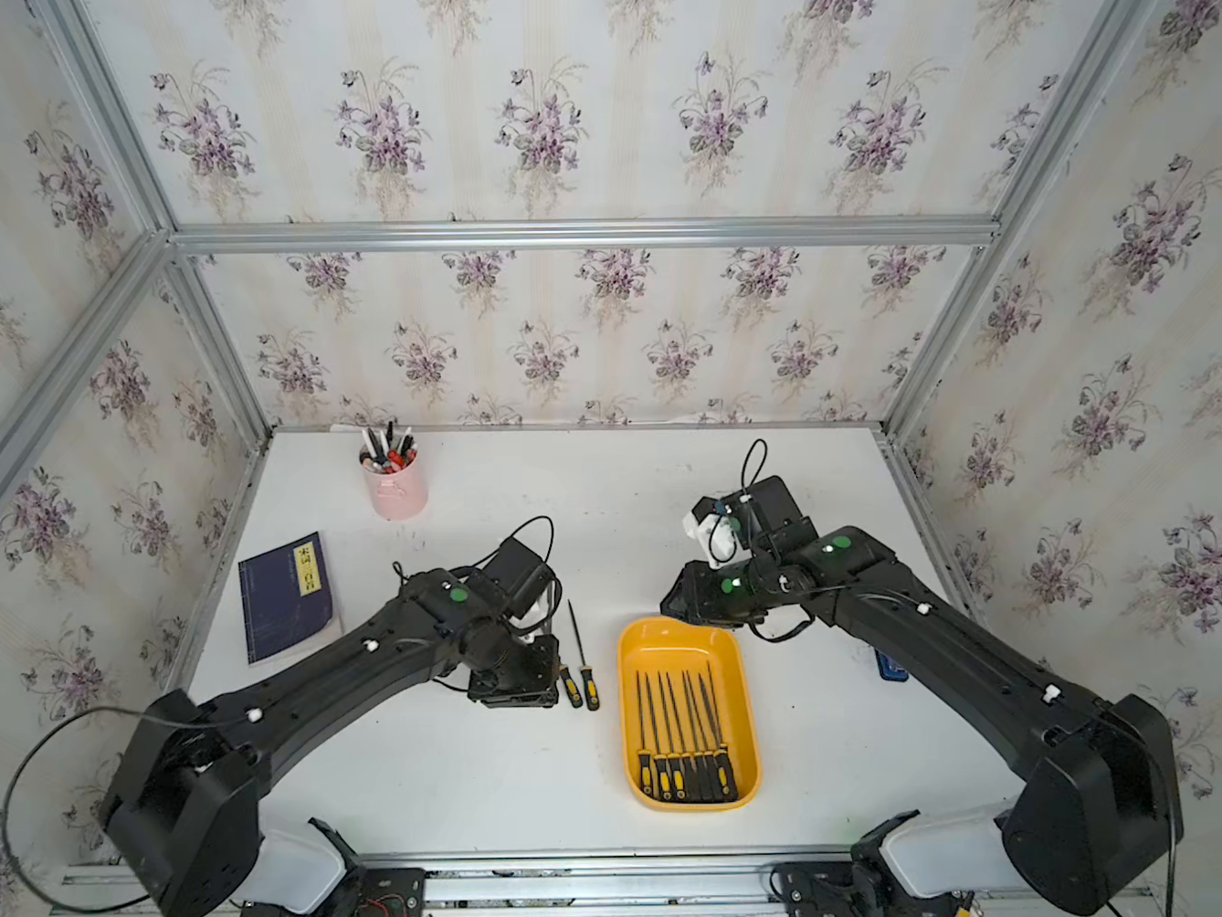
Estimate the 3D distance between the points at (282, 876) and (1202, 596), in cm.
94.9
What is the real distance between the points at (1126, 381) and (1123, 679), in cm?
35.6
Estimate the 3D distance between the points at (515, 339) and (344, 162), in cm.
36.7
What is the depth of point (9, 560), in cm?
70.9
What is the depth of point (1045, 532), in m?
0.926
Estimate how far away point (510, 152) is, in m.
0.906
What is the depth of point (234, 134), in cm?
87.2
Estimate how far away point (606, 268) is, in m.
1.044
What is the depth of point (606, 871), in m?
0.779
